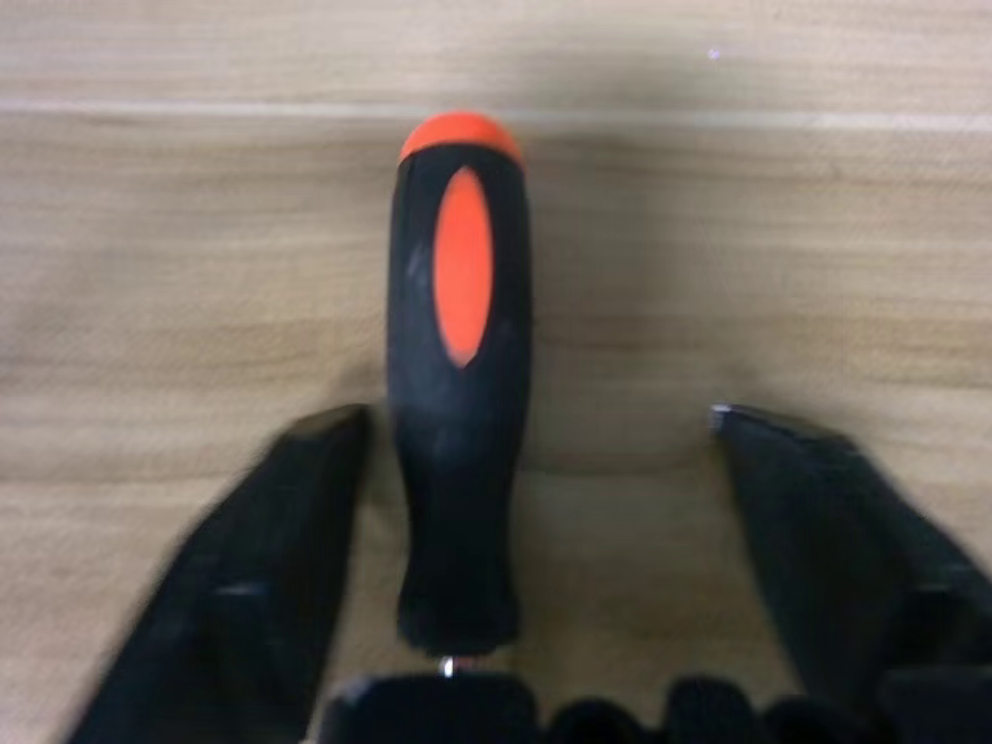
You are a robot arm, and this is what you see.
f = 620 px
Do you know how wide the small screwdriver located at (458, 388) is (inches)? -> Around 0.9 in
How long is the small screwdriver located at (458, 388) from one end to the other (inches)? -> Around 3.3 in
